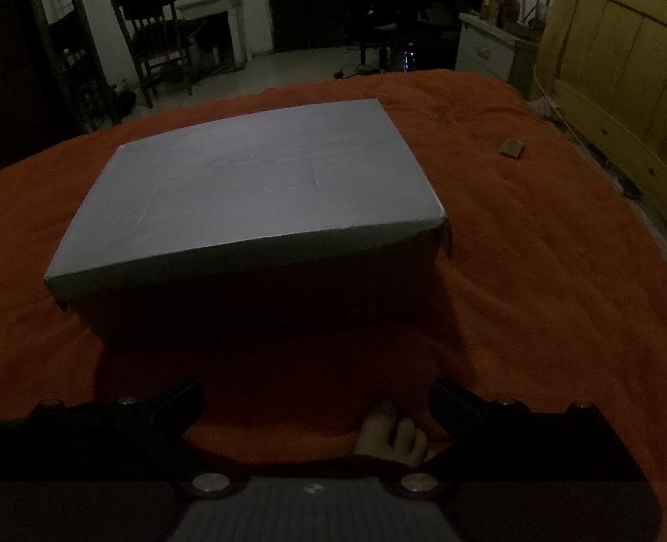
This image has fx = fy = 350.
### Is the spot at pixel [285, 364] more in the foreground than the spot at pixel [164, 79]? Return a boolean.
True

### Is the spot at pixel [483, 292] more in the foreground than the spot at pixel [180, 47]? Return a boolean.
True

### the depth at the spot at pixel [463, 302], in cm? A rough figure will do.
25

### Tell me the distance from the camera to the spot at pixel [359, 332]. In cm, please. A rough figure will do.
23

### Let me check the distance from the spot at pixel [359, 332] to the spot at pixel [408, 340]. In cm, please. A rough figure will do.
3

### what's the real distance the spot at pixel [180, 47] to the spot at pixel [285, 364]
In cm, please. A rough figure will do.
370

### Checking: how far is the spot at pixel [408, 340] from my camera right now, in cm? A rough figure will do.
23

